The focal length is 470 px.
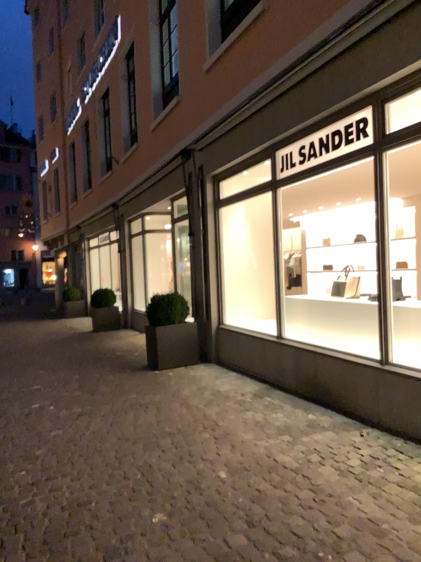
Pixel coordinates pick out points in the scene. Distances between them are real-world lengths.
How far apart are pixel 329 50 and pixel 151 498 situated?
11.4 feet

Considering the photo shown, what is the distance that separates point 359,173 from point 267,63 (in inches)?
60.2

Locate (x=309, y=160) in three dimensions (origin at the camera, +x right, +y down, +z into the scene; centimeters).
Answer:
(97, -111, 452)

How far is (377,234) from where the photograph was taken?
360 centimetres

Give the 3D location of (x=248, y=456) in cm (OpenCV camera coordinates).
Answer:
(26, 123, 316)

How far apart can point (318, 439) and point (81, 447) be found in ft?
5.86

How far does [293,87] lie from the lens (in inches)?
172

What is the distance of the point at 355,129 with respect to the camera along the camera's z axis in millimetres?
3816

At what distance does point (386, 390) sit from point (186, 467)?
162 cm

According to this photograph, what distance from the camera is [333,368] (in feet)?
13.7

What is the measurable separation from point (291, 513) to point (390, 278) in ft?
6.45

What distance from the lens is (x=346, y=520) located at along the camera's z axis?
7.60 ft

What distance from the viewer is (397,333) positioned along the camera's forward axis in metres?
3.62

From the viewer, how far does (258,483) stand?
9.09 feet

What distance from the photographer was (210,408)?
4.32m

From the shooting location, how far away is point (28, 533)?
243 cm

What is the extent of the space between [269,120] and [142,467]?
11.6 feet

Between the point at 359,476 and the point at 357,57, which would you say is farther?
the point at 357,57

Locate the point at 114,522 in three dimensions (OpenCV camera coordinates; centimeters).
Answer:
(-50, 131, 246)
